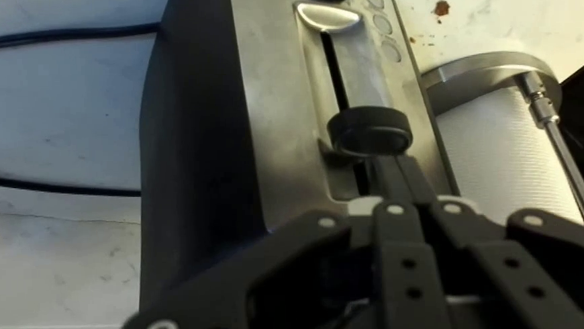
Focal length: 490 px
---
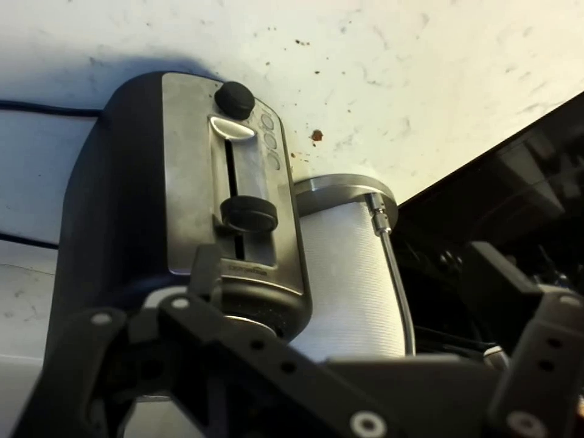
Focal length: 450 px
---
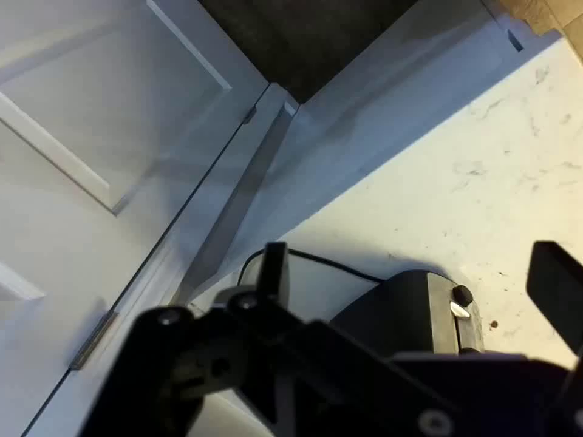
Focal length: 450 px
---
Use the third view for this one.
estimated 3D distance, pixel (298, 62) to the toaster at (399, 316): 1078 millimetres
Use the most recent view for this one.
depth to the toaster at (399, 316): 545 millimetres
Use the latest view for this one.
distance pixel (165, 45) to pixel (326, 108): 424 millimetres
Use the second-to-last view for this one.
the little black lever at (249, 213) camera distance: 256 millimetres
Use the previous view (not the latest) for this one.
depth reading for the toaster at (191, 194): 262 millimetres
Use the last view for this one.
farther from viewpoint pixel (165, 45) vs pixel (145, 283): Pixel (165, 45)
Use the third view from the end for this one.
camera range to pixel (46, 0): 291 millimetres
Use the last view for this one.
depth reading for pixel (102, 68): 917 millimetres
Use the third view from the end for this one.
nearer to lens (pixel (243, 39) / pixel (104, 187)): Pixel (243, 39)
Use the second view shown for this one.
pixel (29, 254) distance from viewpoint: 502 millimetres
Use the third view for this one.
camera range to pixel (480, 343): 547 millimetres
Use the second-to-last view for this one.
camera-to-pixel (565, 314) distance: 114 millimetres
